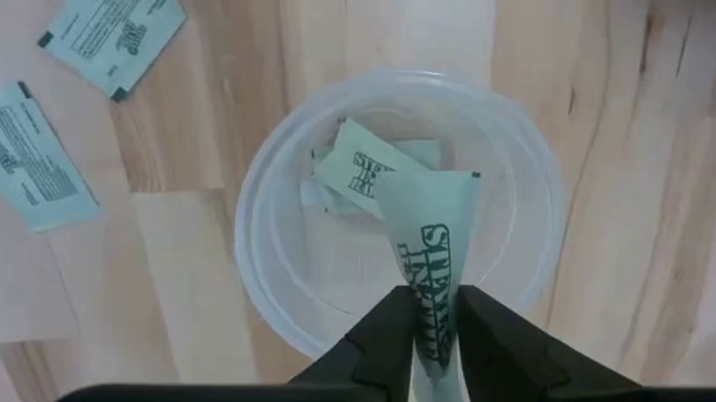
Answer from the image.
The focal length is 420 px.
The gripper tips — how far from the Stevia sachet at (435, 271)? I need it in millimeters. 14
